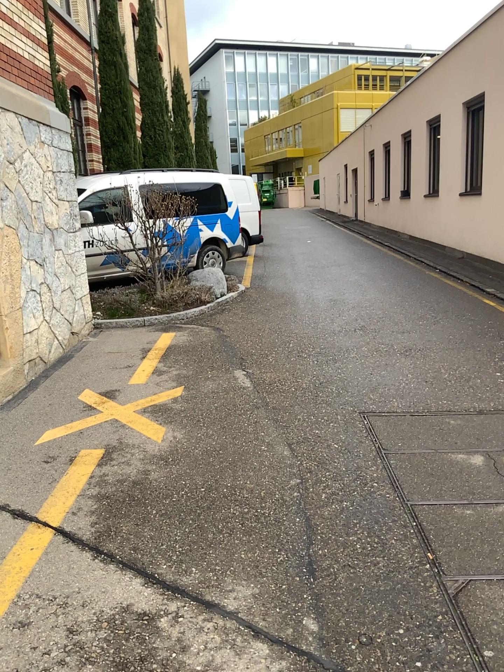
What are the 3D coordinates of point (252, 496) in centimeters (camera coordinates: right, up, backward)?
(1, -86, -286)

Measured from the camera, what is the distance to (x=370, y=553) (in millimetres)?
2383

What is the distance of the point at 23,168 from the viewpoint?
4.84m

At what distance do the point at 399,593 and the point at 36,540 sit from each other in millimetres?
1538

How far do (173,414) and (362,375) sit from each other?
1.65 m

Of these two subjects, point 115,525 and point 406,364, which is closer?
point 115,525

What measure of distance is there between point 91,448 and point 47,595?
4.24ft

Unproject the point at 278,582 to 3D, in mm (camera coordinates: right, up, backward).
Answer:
(109, -1012, -2221)

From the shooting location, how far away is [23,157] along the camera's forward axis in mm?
4848

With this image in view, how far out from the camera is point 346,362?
16.4 feet

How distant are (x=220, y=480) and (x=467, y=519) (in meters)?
1.25

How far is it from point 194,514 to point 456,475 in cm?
143

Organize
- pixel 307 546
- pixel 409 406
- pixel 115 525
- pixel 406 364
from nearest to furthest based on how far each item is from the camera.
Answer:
pixel 307 546, pixel 115 525, pixel 409 406, pixel 406 364

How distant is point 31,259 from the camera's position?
4891 millimetres

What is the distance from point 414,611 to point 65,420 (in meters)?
2.66

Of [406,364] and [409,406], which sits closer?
[409,406]

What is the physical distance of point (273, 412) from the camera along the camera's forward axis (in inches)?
155

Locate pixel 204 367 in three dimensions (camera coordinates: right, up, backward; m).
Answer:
(-0.41, -0.35, -4.97)

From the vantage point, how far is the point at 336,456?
3.27 m

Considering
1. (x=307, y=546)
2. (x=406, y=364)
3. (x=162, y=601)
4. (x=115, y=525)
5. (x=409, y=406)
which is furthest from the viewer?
(x=406, y=364)

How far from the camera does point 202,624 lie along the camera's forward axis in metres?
2.01

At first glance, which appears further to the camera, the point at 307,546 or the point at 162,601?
the point at 307,546

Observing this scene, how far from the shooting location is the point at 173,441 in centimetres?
352
